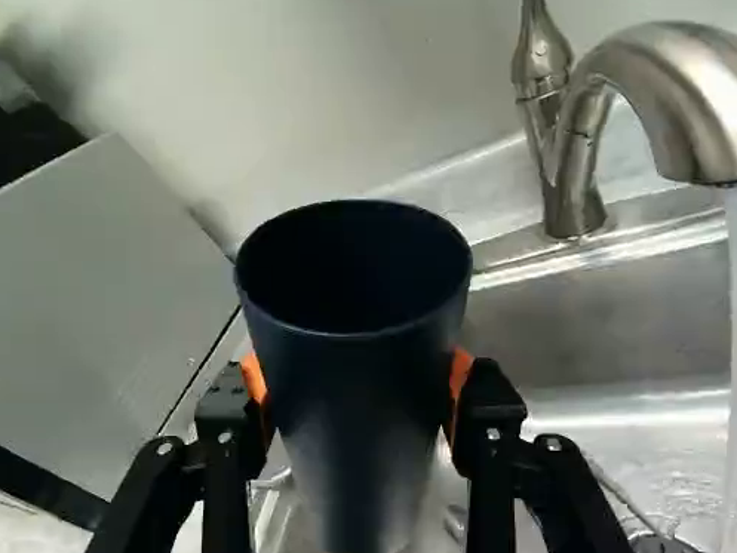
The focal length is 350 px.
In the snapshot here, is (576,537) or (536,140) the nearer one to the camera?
(576,537)

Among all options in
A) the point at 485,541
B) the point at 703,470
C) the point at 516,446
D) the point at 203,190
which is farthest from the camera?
the point at 203,190

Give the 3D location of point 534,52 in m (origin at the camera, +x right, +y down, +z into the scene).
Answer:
(0.132, -0.178, 0.286)

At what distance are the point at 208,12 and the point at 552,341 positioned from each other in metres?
0.56

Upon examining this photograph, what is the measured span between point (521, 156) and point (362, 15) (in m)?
0.24

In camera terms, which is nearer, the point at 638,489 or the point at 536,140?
the point at 536,140

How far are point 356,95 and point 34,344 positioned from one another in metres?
0.44

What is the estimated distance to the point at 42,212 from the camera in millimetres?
361

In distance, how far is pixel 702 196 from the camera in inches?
13.37

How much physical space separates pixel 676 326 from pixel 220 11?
60.8cm

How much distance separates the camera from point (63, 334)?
1.155ft

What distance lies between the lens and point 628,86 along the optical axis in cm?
16.2

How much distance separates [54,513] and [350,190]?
0.49m

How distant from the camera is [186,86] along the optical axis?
0.47m

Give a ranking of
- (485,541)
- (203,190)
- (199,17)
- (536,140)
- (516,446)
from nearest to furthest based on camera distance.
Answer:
(485,541), (516,446), (536,140), (199,17), (203,190)

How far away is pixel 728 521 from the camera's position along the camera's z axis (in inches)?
12.45

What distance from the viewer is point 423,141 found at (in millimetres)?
464

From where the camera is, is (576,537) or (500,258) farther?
(500,258)

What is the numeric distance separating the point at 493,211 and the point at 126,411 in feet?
1.66

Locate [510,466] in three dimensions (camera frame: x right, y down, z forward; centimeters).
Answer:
(4.5, 6.0, 11.3)

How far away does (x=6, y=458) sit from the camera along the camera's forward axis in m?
0.29

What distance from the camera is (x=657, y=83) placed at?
14.8 centimetres

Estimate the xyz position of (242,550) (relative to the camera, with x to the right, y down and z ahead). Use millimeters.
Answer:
(-32, 70, 88)
